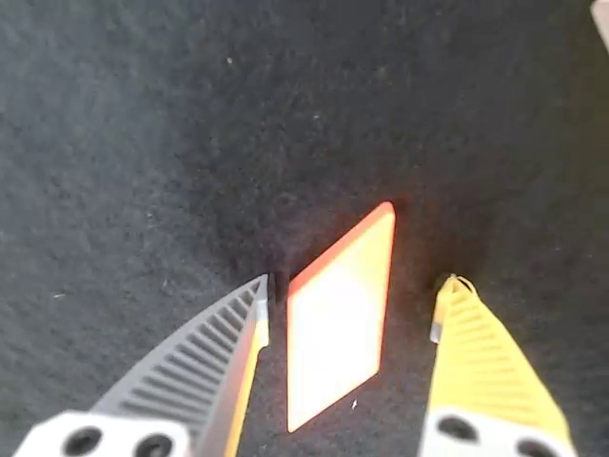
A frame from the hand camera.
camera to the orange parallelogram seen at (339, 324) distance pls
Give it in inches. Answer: The camera is 4.7 in from the orange parallelogram seen at (339, 324).
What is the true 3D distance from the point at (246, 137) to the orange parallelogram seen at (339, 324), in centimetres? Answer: Approximately 5.6 cm.
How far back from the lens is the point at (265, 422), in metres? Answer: Depth: 0.143 m.
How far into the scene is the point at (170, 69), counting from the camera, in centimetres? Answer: Maybe 9.9 cm.
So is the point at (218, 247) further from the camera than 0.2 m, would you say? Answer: no
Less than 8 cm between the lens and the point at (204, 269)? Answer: no
